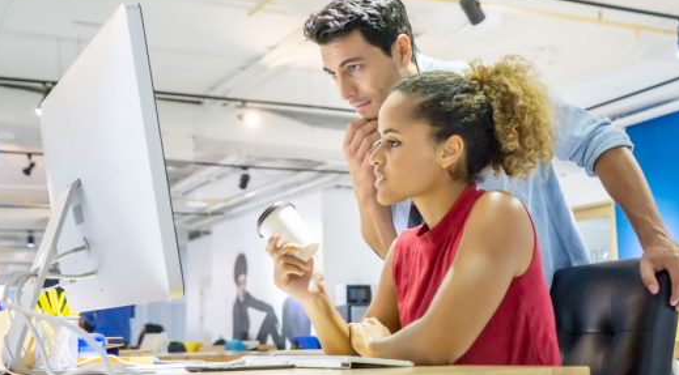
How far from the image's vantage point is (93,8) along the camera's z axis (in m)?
7.23

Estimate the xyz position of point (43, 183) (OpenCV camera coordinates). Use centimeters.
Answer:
(-490, -7, 1499)

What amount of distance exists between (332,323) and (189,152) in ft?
28.8

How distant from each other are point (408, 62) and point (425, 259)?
669 millimetres

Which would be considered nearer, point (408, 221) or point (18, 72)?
point (408, 221)

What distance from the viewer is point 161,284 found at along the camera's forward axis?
3.91 ft

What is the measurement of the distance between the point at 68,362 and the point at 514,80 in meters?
0.92

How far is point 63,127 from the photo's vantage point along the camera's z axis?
1590 mm

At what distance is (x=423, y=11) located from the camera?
6.64m

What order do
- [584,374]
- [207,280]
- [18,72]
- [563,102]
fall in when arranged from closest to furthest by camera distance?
[584,374]
[563,102]
[18,72]
[207,280]

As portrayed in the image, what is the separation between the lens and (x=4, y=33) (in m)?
7.84

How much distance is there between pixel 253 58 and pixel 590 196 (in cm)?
480

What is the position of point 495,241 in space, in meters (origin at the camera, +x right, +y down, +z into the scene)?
(0.25, 0.08, 1.42)

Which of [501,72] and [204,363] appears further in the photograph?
[501,72]

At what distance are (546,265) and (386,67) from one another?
0.58m

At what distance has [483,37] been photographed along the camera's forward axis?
787 cm

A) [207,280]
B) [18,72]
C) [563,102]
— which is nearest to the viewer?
[563,102]

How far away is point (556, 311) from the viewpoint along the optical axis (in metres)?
1.79

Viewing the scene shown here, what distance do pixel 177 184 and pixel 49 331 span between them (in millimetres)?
14721

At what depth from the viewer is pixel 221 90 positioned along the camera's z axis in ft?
32.7

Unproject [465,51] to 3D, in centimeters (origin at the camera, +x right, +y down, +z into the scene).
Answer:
(118, -128, 849)

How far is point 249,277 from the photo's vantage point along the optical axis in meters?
16.1

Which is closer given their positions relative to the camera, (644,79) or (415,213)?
(415,213)
